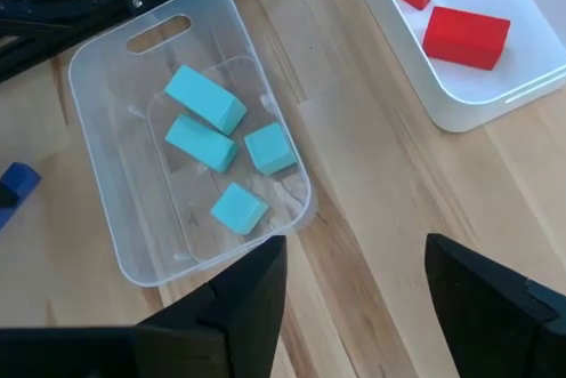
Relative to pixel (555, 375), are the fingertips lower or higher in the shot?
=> higher
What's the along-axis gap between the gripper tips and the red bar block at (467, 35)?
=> approx. 21.9 centimetres
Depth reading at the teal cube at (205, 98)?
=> approx. 31.1 centimetres
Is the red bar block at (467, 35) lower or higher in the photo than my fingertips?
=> higher
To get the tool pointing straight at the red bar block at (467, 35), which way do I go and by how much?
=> right 10.1 centimetres; up 6.5 centimetres
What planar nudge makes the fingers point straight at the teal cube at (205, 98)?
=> left 11.2 centimetres; up 1.6 centimetres
